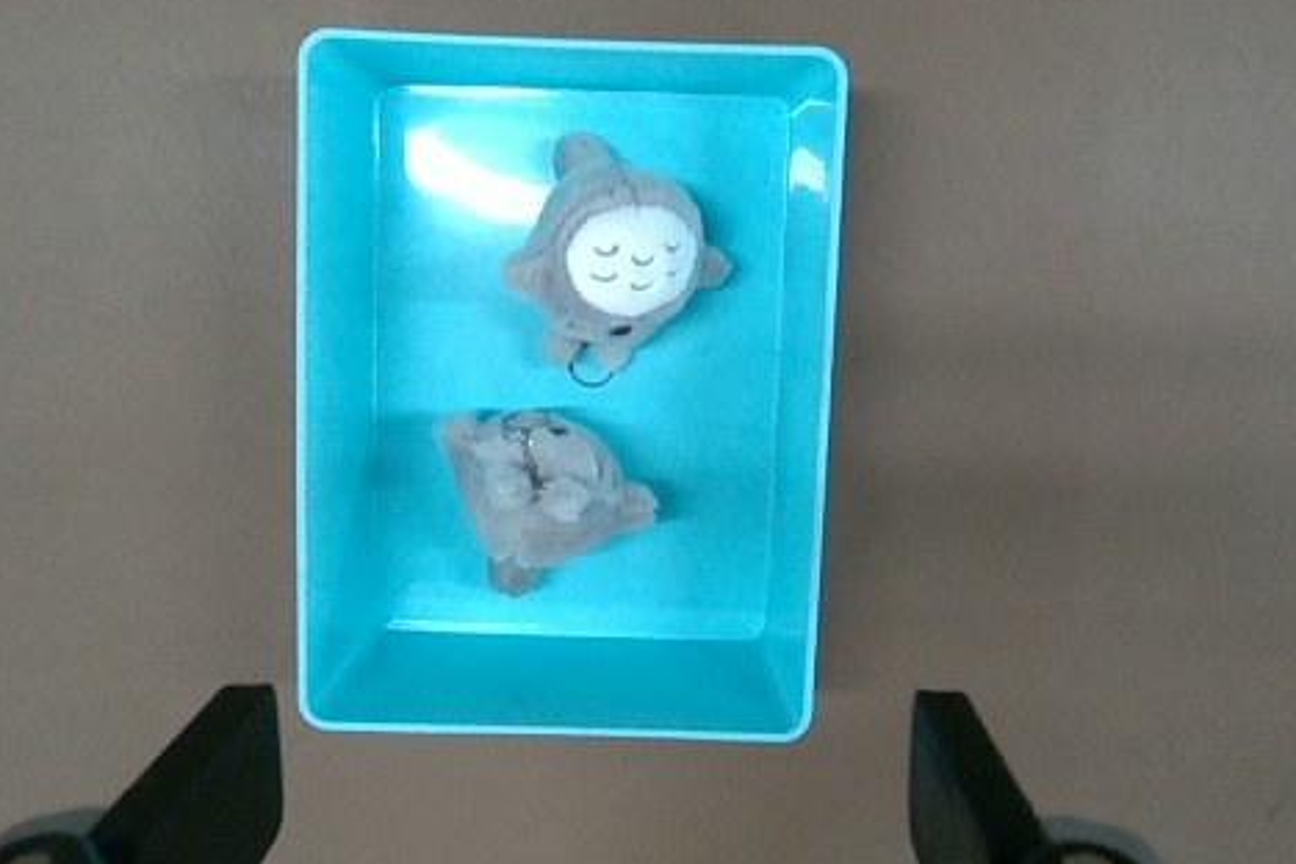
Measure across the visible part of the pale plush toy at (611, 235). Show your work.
True span ≈ 8.7 cm
Opposite edges: (535, 301), (671, 184)
Span in pixels = sqrt((671 - 535)^2 + (301 - 184)^2) = 179 px
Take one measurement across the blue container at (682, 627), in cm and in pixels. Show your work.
True span ≈ 32.6 cm
Opposite edges: (556, 732), (574, 43)
Span in pixels = sqrt((574 - 556)^2 + (732 - 43)^2) = 689 px
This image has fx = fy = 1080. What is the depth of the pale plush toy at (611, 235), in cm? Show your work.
Depth = focal length * true span / span in pixels = 1080 * 8.7 / 179 = 52.5 cm
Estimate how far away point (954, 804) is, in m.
0.126
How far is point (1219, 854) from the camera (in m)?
0.625
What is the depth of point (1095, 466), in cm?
59.7
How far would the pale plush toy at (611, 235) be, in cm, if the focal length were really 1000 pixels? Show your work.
Depth = focal length * true span / span in pixels = 1000 * 8.7 / 179 = 48.6 cm
